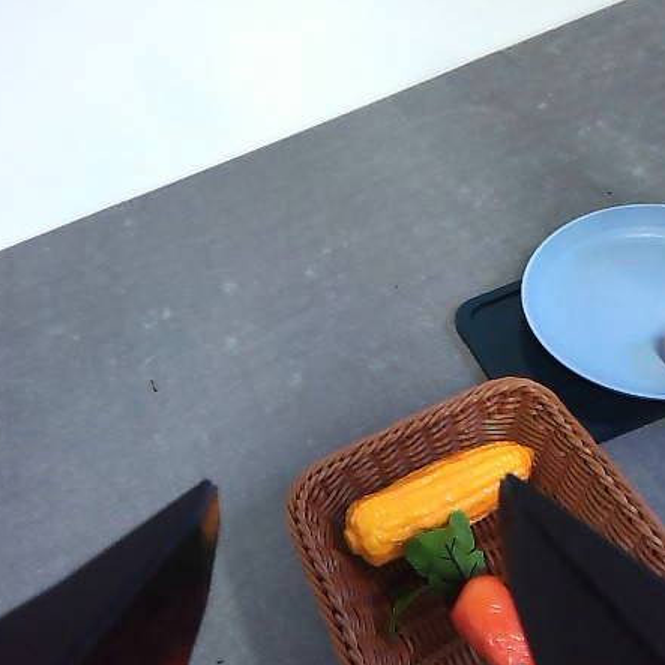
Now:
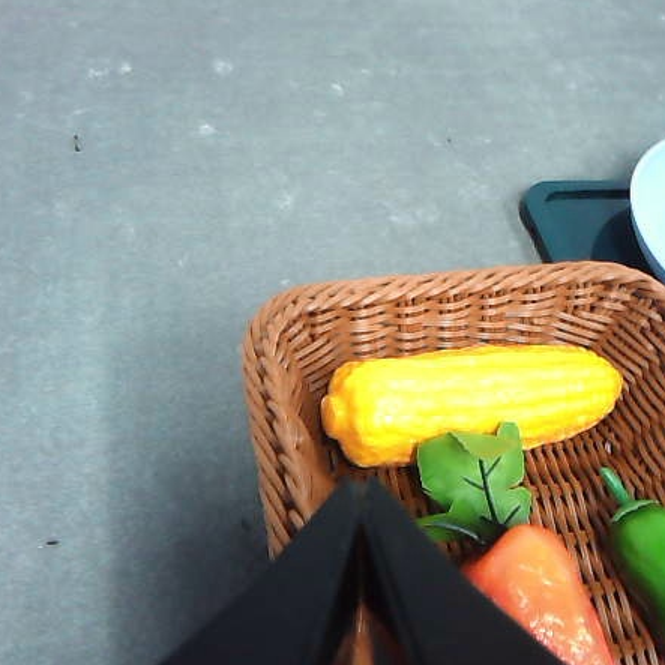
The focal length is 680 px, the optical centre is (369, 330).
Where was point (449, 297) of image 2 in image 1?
[406, 437]
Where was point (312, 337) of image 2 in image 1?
[328, 493]
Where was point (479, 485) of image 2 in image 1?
[448, 557]
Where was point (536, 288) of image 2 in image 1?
[461, 410]
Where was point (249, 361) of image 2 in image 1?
[292, 527]
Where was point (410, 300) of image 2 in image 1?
[381, 449]
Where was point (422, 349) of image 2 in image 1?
[401, 473]
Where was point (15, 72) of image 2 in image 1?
[99, 345]
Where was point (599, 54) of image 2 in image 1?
[495, 164]
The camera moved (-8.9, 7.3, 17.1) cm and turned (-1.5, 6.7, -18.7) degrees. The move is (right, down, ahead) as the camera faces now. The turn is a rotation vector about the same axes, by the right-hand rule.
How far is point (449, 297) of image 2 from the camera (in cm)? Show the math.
In image 1: (406, 437)
Lens distortion: small
With the camera's turn undone = (406, 437) rotated by (1.5, -6.7, 18.7) degrees = (294, 413)
Shift in x = 294 - 449 = -155 px
Pixels from centre = 294 - 369 = -75 px
Depth = (focal length * move right - pixels from centre * move ahead) / shift = (680 * (-8.9) - (-75) * 17.1) / (-155) = (-6052 - (-1282.5)) / (-155) = -4769.5 / (-155) = 30.8 cm
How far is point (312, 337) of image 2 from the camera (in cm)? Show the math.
In image 1: (328, 493)
Lens distortion: small
With the camera's turn undone = (328, 493) rotated by (1.5, -6.7, 18.7) degrees = (201, 442)
Shift in x = 201 - 312 = -111 px
Pixels from centre = 201 - 369 = -168 px
Depth = (focal length * move right - pixels from centre * move ahead) / shift = (680 * (-8.9) - (-168) * 17.1) / (-111) = (-6052 - (-2872.8)) / (-111) = -3179.2 / (-111) = 28.6 cm
